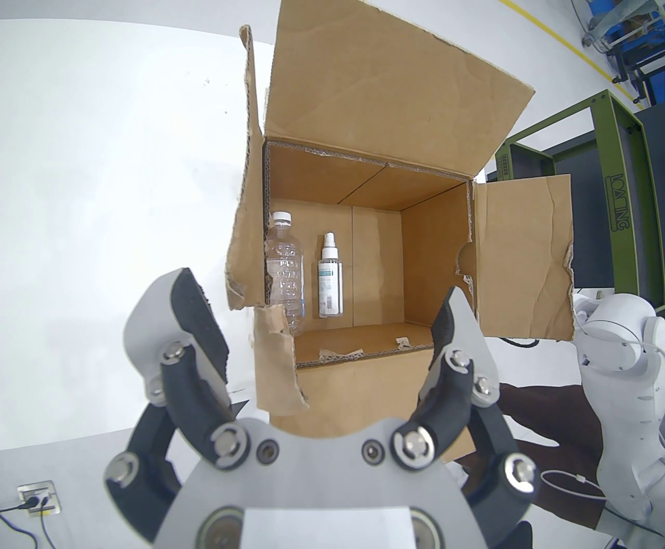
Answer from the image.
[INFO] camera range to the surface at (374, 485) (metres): 0.054
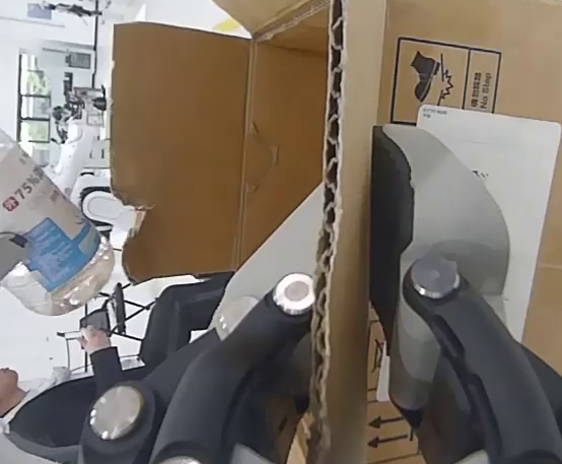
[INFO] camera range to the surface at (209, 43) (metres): 0.387
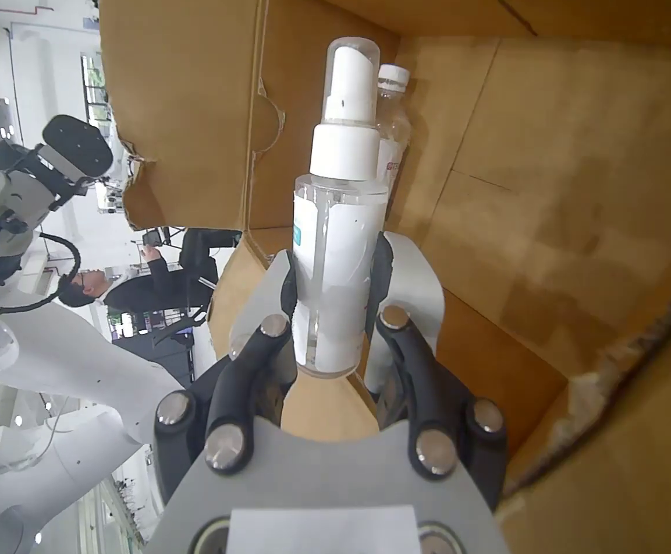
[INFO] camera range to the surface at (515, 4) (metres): 0.146
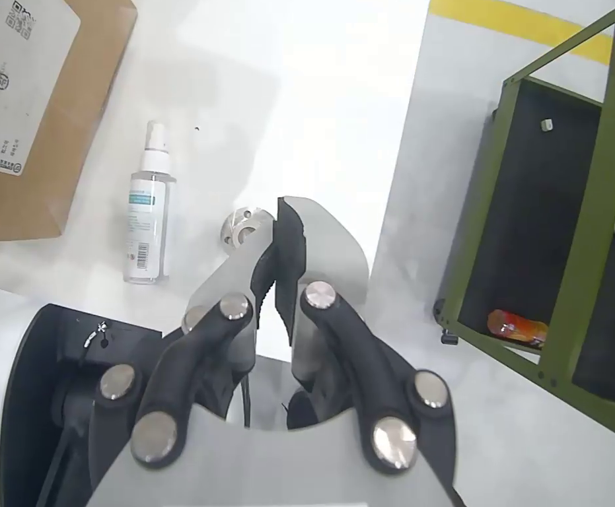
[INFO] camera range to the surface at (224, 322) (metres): 0.079
